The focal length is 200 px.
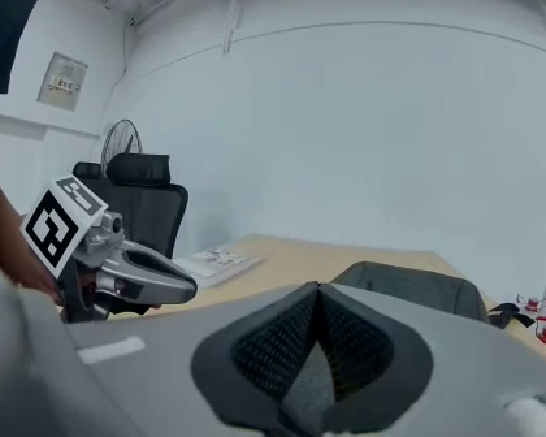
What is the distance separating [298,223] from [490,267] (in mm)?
1067

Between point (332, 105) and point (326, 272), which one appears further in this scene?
point (332, 105)

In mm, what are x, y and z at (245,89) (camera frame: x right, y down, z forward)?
(-212, -813, 1112)

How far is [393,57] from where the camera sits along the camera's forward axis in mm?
696

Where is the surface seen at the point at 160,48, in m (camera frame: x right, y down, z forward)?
(-1.283, -1.668, 1.533)

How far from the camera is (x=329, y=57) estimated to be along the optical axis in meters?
0.852

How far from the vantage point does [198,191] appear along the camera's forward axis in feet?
4.457

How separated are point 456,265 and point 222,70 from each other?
6.196 ft

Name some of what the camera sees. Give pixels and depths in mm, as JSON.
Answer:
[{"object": "office chair", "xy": [144, 200], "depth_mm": 921}, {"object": "bag", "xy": [410, 288], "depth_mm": 338}]

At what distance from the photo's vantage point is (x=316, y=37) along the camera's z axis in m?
0.864

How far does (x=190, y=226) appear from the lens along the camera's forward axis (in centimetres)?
143.1

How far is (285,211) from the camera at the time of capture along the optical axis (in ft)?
3.553

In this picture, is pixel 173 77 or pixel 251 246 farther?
pixel 173 77

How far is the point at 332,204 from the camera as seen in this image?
3.152ft

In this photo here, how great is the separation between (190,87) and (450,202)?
6.229 ft

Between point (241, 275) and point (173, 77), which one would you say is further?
point (173, 77)

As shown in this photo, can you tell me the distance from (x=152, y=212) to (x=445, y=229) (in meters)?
1.414

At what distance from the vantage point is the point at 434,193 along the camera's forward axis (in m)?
0.722
